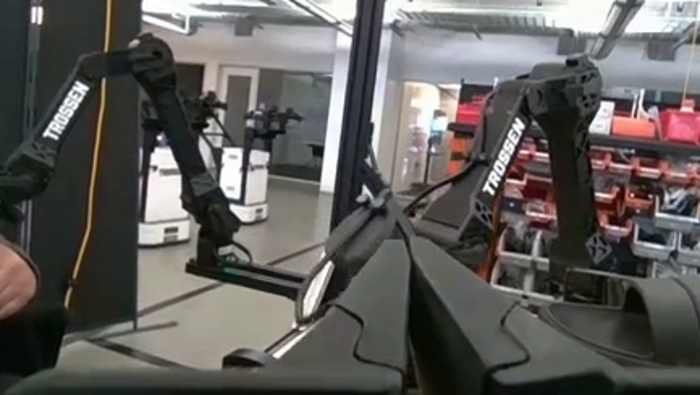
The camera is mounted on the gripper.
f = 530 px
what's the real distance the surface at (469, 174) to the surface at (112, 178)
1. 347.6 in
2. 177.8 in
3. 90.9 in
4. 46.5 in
3
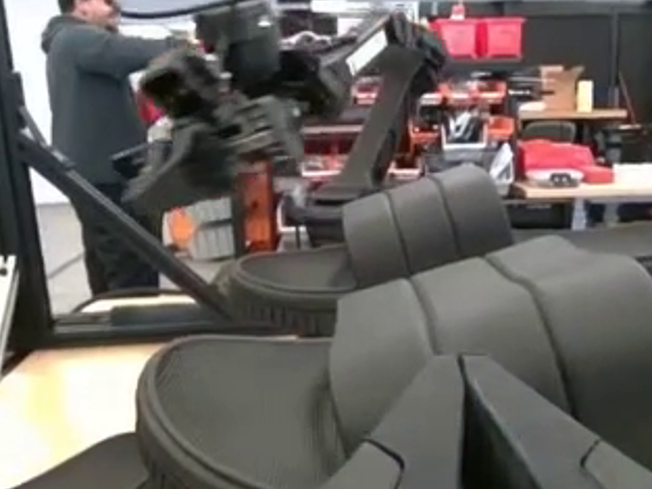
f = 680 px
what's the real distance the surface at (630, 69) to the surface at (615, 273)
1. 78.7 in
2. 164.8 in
2
